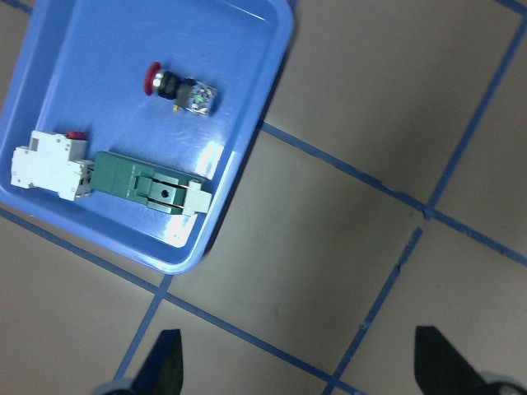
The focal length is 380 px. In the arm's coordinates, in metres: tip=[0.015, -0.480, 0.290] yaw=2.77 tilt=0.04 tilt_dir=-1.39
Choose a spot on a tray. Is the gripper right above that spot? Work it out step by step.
Tray: at (88, 53)
Spot straight below the gripper: (283, 227)
Offset right in the image ≈ -0.222 m
Offset up in the image ≈ 0.208 m
Image right, in the arm's axes = (cos(yaw), sin(yaw)) = (cos(2.77), sin(2.77)) = (-0.932, 0.363)
Image up, in the arm's axes = (-sin(yaw), cos(yaw)) = (-0.363, -0.932)
Move = offset right × image right + offset up × image up = -0.222 × (-0.932, 0.363) + 0.208 × (-0.363, -0.932) = (0.131, -0.274) m
Target = tip + move = (0.015, -0.480) + (0.131, -0.274) = (0.146, -0.754) m
Distance to move = √(0.131² + (-0.274)²) = 0.304 m
Lined up (within 0.02 m)? 0.304 ≥ 0.02, so no
